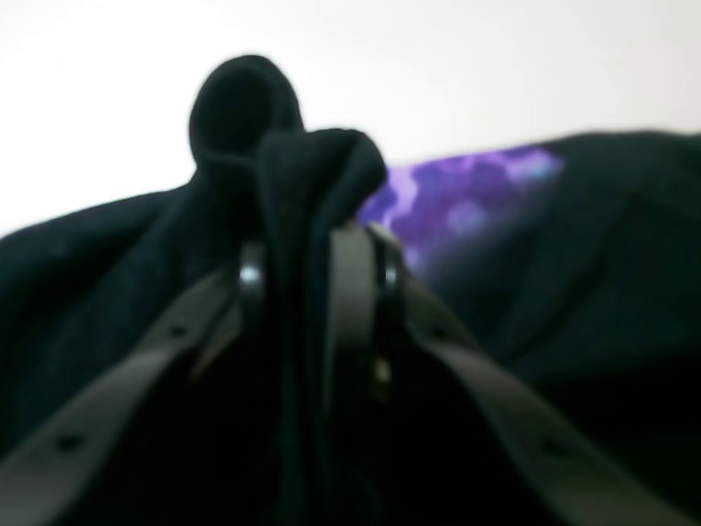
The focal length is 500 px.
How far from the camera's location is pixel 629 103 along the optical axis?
0.22 m

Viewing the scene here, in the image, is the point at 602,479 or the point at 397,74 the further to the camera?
the point at 397,74

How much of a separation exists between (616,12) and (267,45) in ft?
0.53

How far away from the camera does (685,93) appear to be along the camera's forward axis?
0.758 ft

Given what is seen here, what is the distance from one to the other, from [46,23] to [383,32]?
0.14 meters

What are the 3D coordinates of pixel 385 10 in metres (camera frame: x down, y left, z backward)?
(-0.111, -0.015, -0.226)

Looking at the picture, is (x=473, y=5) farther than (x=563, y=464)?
Yes

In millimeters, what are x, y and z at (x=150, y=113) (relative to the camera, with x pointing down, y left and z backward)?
(-59, 78, -192)

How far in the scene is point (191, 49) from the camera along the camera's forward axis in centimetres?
20.5

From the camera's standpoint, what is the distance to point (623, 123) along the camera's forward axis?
21.9cm

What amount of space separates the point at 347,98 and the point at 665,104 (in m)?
0.14

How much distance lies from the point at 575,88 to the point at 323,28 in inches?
4.34

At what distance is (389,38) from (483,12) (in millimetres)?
47

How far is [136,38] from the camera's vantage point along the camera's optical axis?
0.20 metres

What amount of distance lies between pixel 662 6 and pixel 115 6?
24.9cm

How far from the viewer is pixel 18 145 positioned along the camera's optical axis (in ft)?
0.59

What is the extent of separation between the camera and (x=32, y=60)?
19.3 cm

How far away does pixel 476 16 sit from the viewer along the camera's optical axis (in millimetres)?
231

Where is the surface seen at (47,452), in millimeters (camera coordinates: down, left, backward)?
(23, 38, -58)

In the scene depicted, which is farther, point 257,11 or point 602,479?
point 257,11

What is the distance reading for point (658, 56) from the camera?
0.778 ft
